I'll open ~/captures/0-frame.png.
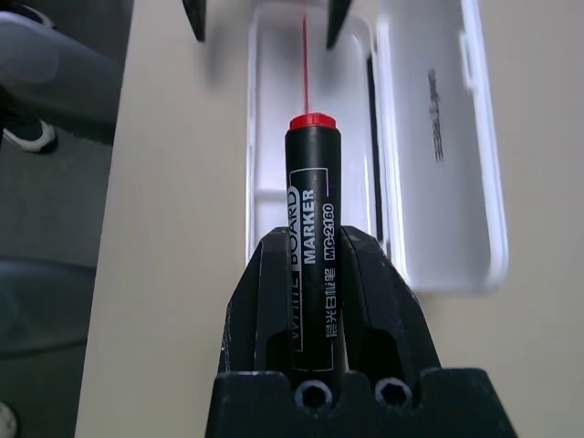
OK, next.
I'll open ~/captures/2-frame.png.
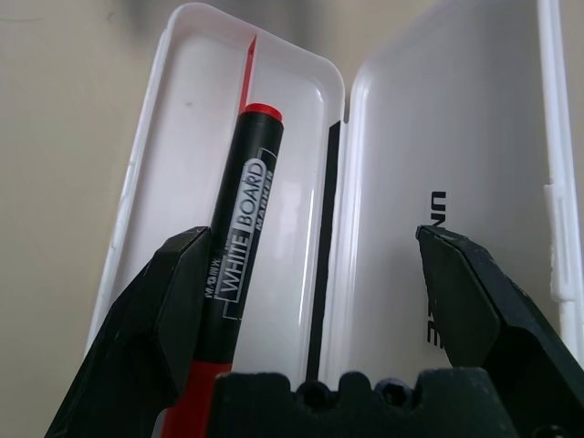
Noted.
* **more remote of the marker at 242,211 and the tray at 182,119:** tray
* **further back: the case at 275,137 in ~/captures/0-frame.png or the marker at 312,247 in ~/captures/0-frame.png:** case
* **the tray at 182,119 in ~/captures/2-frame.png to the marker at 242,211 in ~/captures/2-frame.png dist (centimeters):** 5.8
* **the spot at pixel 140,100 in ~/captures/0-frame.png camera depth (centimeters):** 23.1
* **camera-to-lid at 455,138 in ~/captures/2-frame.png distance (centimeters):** 12.7
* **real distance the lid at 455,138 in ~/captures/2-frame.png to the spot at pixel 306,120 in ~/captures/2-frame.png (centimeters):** 7.7
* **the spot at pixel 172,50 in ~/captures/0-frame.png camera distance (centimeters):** 24.2
